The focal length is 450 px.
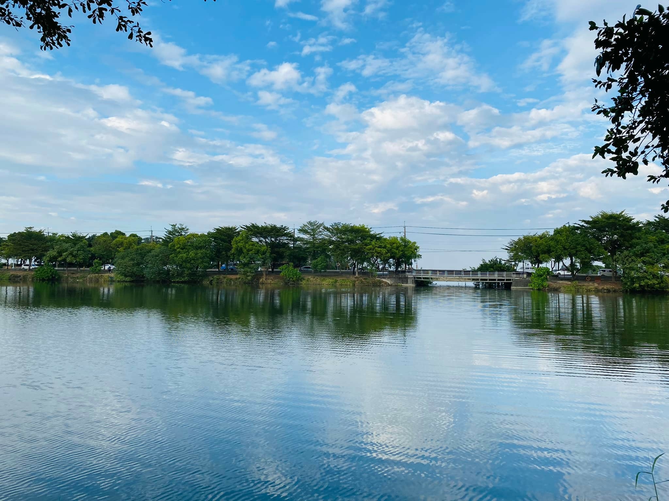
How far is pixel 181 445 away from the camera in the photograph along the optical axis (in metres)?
6.43

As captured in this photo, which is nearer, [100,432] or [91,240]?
[100,432]

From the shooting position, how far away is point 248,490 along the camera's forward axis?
527 cm

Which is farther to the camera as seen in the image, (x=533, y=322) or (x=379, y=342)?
(x=533, y=322)

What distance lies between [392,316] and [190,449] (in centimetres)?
1839

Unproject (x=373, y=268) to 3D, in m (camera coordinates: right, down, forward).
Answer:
(5.63, 2.55, 64.19)

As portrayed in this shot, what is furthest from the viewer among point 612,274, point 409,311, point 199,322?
point 612,274

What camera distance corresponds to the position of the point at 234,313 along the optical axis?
23625 mm

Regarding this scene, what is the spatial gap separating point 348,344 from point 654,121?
11749 mm

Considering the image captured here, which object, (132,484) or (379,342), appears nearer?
(132,484)

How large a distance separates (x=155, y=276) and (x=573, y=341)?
5315 centimetres

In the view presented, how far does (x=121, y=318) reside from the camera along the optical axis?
20.5m

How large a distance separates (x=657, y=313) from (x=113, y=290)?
42957 mm

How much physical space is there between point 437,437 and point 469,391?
111 inches

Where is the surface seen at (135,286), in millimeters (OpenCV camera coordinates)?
(-23367, 4198, 52625)

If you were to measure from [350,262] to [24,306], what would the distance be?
4520cm

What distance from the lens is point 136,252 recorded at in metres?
60.0

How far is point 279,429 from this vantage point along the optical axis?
7.08m

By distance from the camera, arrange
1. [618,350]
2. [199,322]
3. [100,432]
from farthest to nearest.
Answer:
[199,322] > [618,350] > [100,432]

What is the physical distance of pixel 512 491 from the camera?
535 cm

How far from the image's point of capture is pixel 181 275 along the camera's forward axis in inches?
2338

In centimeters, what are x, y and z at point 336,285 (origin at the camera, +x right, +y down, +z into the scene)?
(24, 463, 5912)

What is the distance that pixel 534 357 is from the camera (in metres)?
12.9
